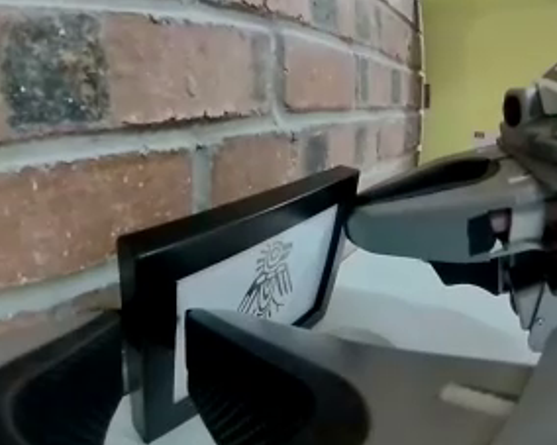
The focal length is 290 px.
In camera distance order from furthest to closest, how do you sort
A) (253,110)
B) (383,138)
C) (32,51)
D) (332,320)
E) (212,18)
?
(383,138), (332,320), (253,110), (212,18), (32,51)

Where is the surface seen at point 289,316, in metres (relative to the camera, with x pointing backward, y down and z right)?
(-0.165, 0.050, 0.007)

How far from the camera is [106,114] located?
9.2 cm

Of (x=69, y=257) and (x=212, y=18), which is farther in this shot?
(x=212, y=18)

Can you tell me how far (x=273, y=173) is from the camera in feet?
0.612

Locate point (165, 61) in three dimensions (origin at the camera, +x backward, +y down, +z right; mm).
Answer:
(-106, -67, -43)

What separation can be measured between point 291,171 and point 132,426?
0.569ft

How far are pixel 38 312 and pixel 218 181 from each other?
10.5cm

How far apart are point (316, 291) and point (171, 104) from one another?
0.129 meters

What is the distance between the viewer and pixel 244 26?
0.448 feet

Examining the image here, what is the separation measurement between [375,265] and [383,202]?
0.477 ft

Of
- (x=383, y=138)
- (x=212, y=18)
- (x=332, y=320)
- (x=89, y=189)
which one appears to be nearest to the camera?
(x=89, y=189)

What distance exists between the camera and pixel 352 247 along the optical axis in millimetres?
327

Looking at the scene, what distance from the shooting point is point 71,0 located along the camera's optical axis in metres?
0.067

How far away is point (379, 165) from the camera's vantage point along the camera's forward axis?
13.59 inches

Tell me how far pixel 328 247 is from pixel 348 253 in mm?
154

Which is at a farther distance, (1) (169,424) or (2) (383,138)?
(2) (383,138)

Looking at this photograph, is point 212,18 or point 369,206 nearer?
point 212,18

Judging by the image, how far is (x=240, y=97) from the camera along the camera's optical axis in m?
0.147

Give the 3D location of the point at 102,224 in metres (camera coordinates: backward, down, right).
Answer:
(-0.104, 0.003, -0.068)

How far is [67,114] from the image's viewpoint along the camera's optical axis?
3.14 inches

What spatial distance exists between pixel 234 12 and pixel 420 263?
11.29 inches

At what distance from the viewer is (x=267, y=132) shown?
172 mm
